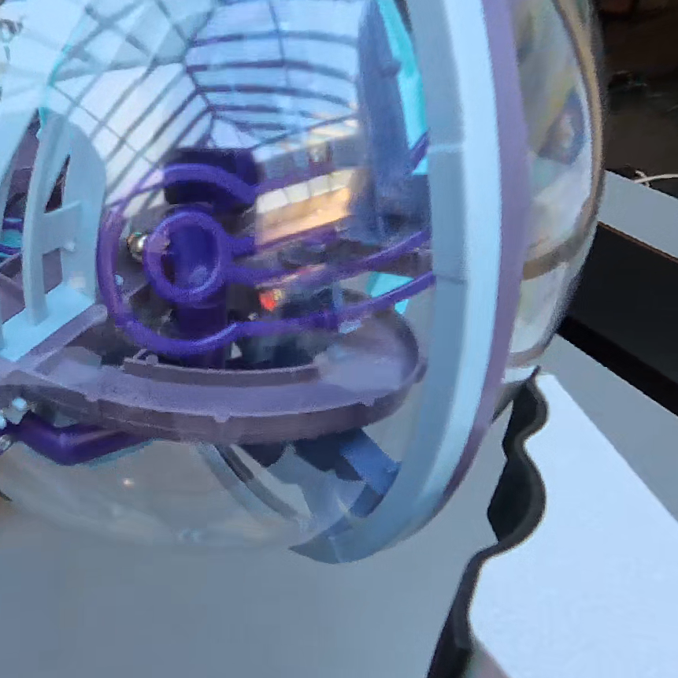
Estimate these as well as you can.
the depth at the surface at (5,464)? Report lengths in cm. Around 9.9 cm.
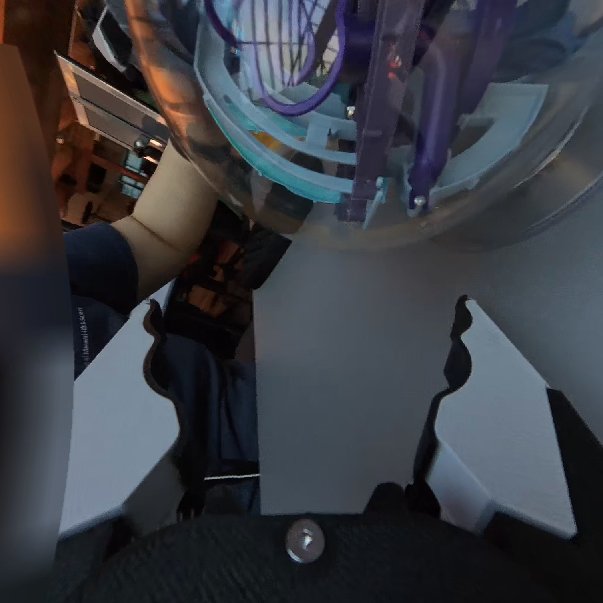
the depth at the surface at (284,428)? Report lengths in cm. Around 26.5 cm.
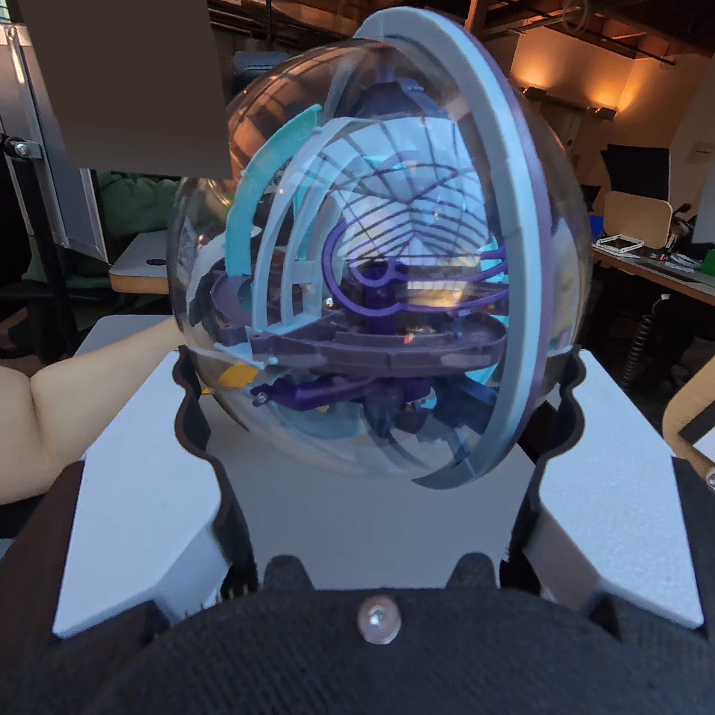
the depth at the surface at (228,489)? Report lengths in cm. Around 7.6 cm.
